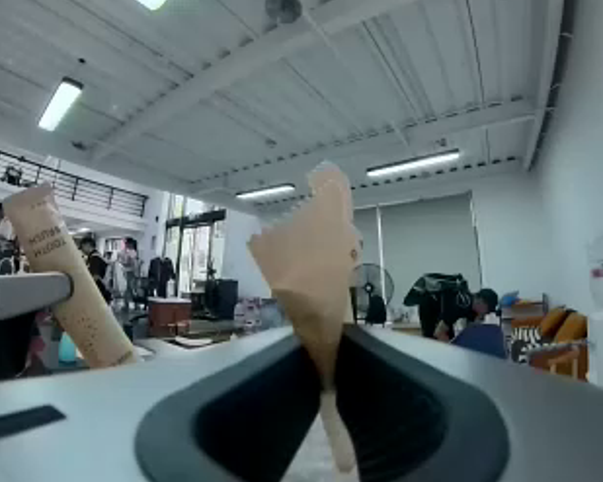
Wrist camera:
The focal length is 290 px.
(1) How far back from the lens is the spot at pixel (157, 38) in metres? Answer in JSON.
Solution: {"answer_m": 1.89}
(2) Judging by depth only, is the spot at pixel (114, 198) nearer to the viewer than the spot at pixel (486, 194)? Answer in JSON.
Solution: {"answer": false}
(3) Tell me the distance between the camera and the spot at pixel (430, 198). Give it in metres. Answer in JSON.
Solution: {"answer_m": 4.96}
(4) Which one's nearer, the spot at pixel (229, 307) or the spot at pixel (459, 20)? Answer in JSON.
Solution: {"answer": "spot at pixel (459, 20)"}
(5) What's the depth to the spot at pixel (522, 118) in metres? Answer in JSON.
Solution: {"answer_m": 2.46}
